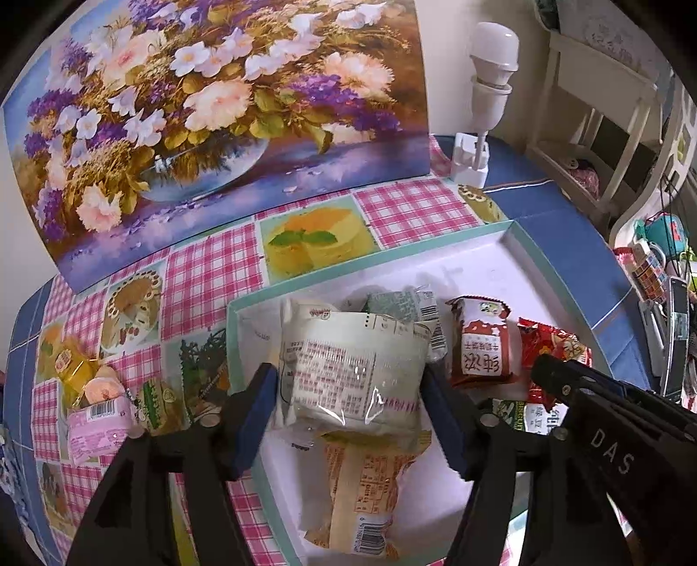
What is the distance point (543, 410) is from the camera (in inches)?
5.70

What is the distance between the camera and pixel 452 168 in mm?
316

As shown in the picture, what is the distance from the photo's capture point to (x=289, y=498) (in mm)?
152

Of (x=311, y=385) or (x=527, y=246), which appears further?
(x=527, y=246)

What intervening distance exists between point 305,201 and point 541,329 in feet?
0.954

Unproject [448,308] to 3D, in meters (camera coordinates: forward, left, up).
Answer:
(0.220, -0.087, -0.008)

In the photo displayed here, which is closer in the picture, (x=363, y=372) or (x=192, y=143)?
(x=363, y=372)

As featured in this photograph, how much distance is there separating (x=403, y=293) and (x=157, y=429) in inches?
9.24

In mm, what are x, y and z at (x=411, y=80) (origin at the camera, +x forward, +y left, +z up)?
(233, -76, 261)

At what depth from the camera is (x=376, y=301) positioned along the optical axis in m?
0.200

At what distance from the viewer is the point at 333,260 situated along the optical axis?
0.856 feet

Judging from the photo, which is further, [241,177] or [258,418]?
[241,177]

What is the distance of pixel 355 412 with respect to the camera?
10.2 centimetres

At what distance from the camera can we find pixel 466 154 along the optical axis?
0.283 metres

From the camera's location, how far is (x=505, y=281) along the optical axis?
0.233 metres

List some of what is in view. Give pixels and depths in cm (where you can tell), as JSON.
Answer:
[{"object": "orange-printed wrapper", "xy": [362, 492], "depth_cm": 11.3}, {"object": "flower painting", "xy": [208, 118], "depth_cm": 21.1}, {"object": "pink checked tablecloth", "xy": [208, 279], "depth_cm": 26.1}, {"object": "white printed snack pack", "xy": [355, 366], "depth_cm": 10.8}, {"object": "pink packet", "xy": [97, 425]}, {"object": "yellow packet", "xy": [73, 364]}]

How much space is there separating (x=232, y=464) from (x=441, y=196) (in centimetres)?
33.8

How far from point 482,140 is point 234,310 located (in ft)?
0.937
